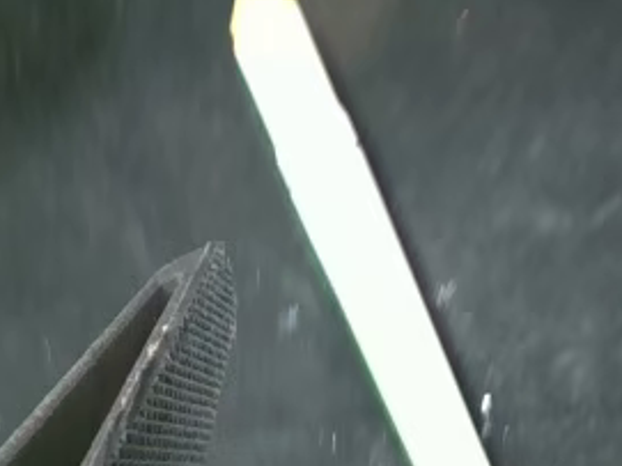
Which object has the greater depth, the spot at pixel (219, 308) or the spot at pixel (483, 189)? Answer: spot at pixel (483, 189)
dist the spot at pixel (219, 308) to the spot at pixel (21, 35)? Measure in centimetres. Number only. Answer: 9.2
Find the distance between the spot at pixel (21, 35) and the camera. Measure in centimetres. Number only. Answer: 17.5
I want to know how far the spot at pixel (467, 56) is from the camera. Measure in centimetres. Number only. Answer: 17.3
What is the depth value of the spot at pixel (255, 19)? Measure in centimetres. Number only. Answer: 16.6
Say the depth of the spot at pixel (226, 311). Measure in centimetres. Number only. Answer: 12.0
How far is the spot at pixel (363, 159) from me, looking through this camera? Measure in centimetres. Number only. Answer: 17.2
